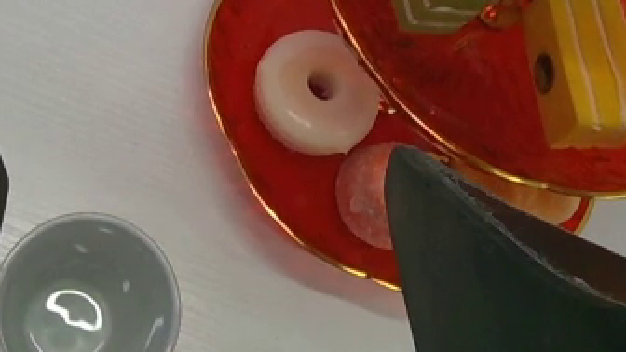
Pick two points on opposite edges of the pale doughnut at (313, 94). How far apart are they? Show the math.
Physical size ≈ 6.9 cm
Edge pixels: (275, 42), (351, 148)
Apparent size = √((351 − 275)² + (148 − 42)²) = 130 px
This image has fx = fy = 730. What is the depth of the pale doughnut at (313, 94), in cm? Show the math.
Depth = focal length × physical size ÷ apparent size = 730 × 6.9 ÷ 130 = 38.7 cm
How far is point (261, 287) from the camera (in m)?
0.367
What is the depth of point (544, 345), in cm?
7.8
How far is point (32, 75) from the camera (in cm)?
37.8
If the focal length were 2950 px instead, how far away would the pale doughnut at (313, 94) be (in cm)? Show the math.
Depth = focal length × physical size ÷ apparent size = 2950 × 6.9 ÷ 130 = 156.6 cm
